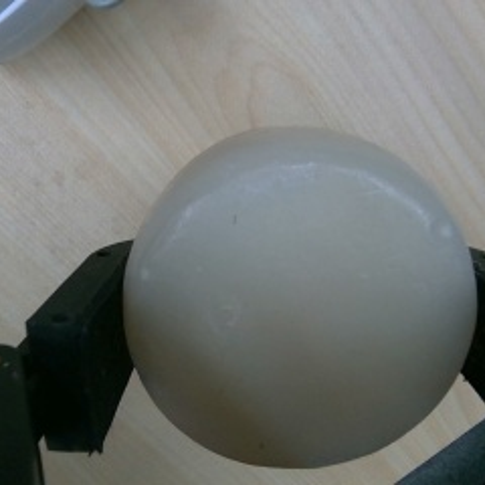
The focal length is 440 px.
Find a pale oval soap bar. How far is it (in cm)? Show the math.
Position in the image: (300, 306)
Endpoints: (124, 298), (475, 298)
Span in pixels = 475 - 124 = 351 px
Physical span ≈ 6.3 cm
Depth = focal length · physical span / span in pixels = 440 · 6.3 / 351 = 7.9 cm
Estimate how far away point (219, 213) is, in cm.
7.1
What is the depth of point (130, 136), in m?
0.17
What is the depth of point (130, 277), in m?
0.08
